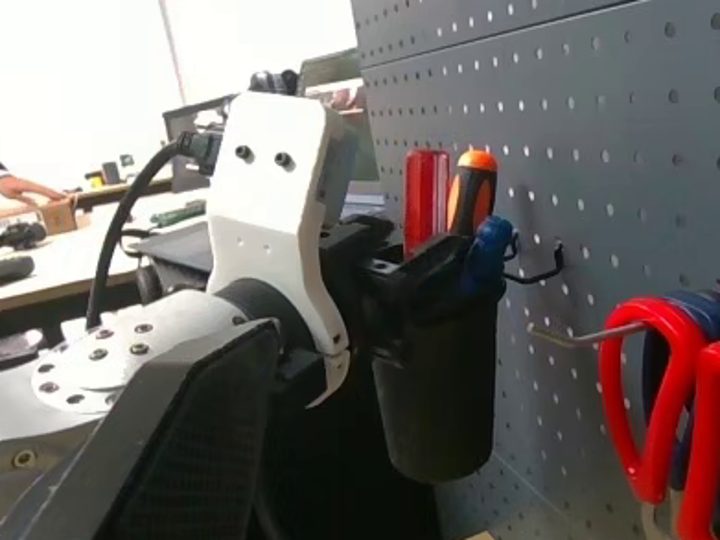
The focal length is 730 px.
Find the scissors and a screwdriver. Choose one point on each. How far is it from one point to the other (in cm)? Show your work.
Scissors: pixel (713, 373), depth ≈ 23.7 cm
Screwdriver: pixel (476, 179), depth ≈ 34.7 cm
Gap in the image plane ≈ 10.9 cm
Depth gap = 34.7 − 23.7 = 11.0 cm
Distance = √(gap in the image plane² + depth gap²) = √(10.9² + 11.0²) = 15.5 cm
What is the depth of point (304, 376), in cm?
25.7
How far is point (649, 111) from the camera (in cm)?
29.5
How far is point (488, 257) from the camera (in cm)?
33.2
